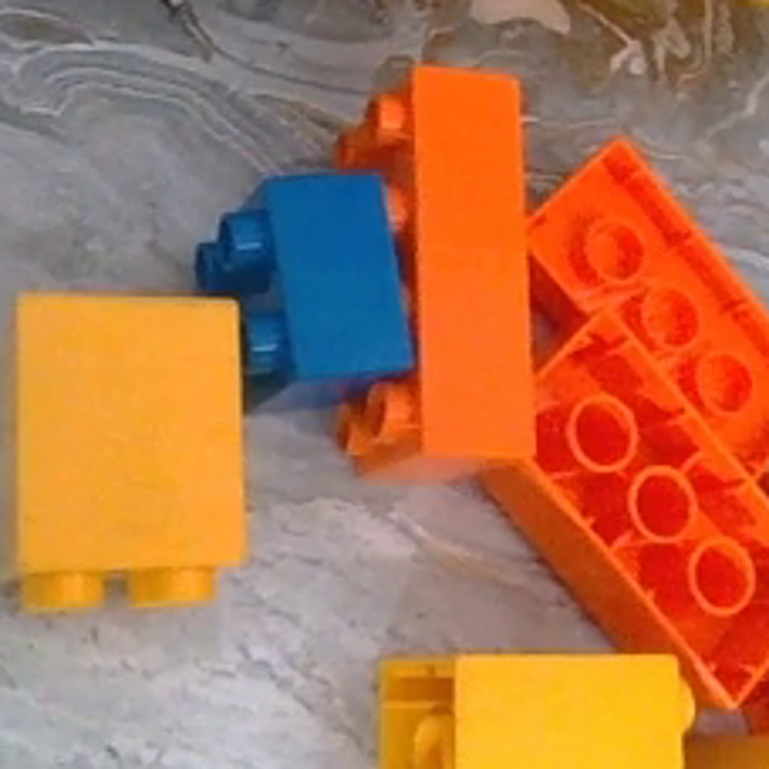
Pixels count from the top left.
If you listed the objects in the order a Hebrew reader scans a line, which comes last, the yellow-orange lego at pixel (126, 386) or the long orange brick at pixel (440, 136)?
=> The yellow-orange lego.
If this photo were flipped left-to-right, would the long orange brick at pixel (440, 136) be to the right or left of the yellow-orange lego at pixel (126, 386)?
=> Left.
